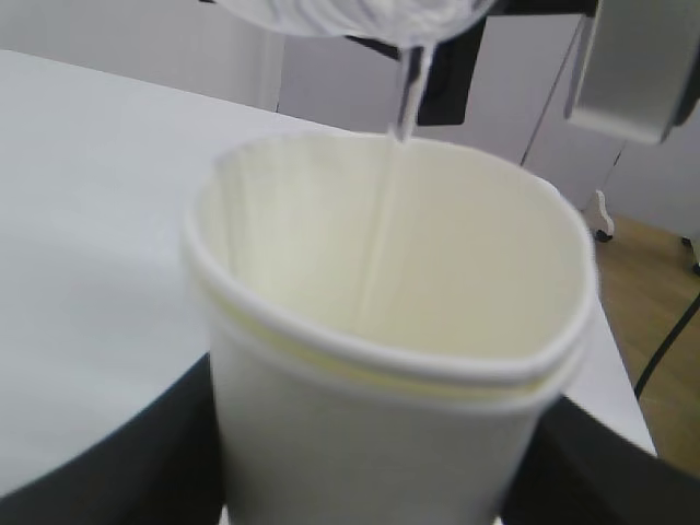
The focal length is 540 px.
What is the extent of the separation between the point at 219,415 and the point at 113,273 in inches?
9.26

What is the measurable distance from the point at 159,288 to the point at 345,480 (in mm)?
242

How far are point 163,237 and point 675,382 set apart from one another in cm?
143.4

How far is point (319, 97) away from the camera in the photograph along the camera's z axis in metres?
1.71

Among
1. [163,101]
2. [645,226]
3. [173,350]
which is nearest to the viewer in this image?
[173,350]

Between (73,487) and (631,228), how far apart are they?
224.5 cm

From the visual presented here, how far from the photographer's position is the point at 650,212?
197.3 cm

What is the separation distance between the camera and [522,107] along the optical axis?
172.8 cm

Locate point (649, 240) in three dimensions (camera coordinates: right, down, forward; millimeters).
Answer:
(1087, -16, 1974)

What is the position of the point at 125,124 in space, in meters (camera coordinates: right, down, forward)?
(-0.186, -0.099, 0.447)

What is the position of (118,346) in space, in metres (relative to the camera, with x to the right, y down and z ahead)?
(-0.109, 0.048, 0.255)

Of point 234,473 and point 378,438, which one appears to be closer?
point 378,438

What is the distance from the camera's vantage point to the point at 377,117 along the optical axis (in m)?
1.74

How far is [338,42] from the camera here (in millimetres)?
1612

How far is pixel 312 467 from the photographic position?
0.246 ft

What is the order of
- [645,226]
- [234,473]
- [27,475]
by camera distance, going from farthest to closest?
[645,226] > [27,475] > [234,473]

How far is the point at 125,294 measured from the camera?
0.28 metres

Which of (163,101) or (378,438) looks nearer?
(378,438)

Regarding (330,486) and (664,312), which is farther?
(664,312)

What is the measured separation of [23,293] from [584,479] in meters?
0.28

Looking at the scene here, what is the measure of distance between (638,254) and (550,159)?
1.476 ft

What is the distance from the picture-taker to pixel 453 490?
3.00 inches

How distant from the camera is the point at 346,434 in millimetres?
69
